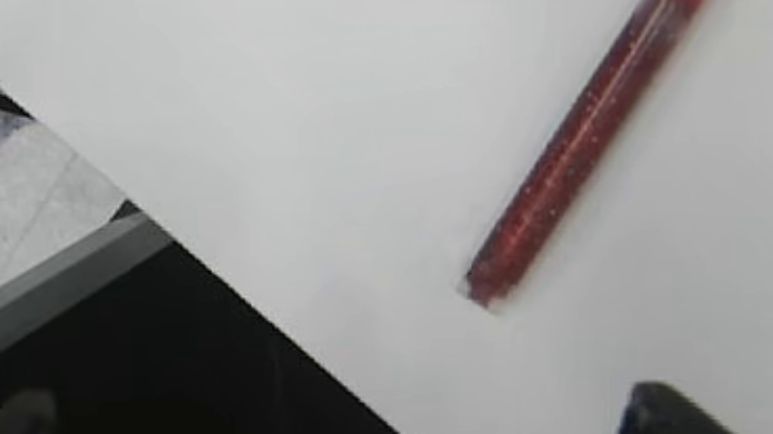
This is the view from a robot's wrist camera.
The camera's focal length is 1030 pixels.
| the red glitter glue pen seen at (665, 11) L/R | Right |
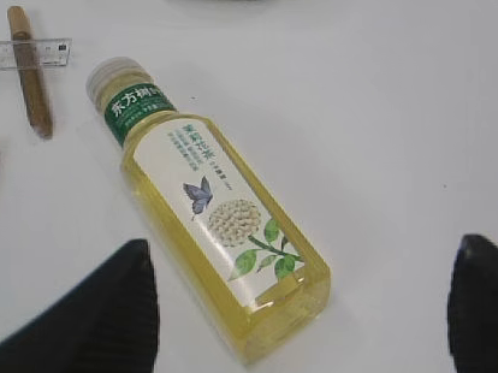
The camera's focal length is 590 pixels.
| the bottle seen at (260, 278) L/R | Left |
